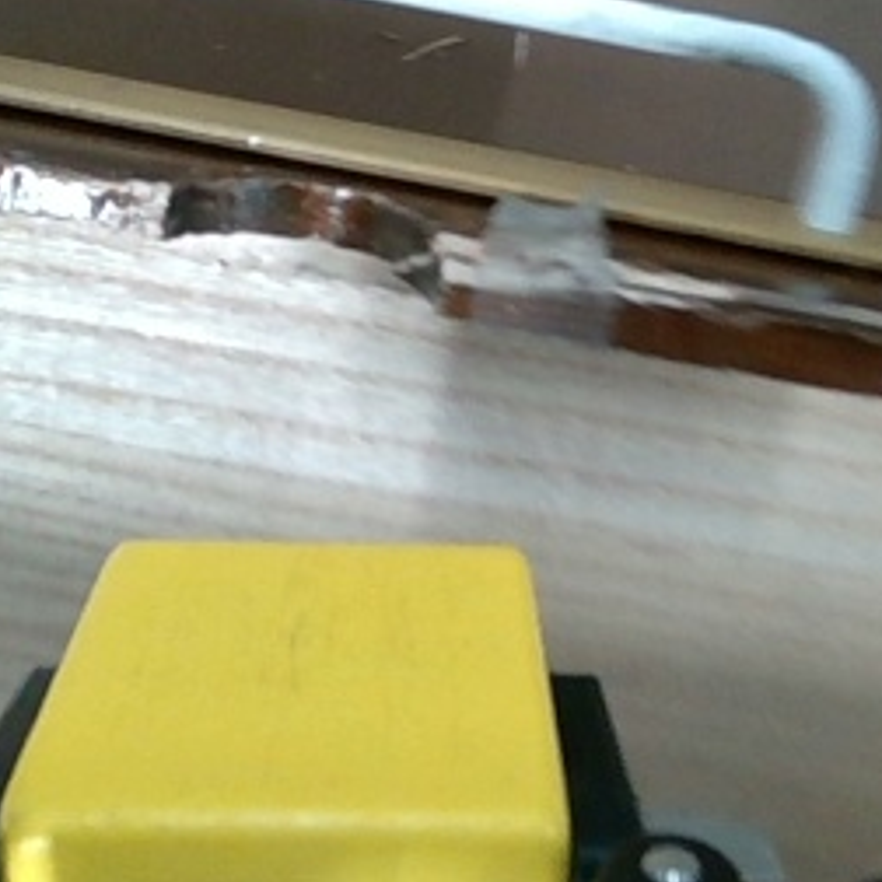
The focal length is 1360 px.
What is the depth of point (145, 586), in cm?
15.3
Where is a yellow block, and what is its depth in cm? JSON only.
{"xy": [281, 824], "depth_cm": 11.8}
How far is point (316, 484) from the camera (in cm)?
28.1
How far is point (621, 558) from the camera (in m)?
0.281
